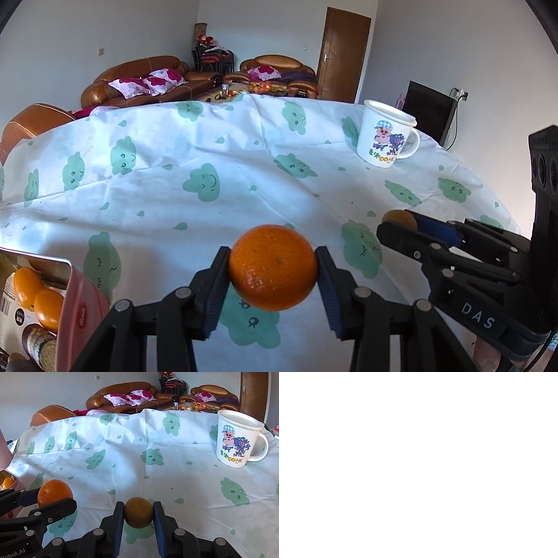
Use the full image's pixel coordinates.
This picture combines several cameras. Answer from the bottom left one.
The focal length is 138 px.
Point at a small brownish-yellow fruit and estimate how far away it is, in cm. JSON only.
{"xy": [138, 512], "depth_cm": 10.5}
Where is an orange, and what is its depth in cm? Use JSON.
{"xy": [55, 493], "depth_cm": 12.6}
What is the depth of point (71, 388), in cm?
203.8
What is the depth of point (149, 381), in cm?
343.2
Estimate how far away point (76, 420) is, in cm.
37.6
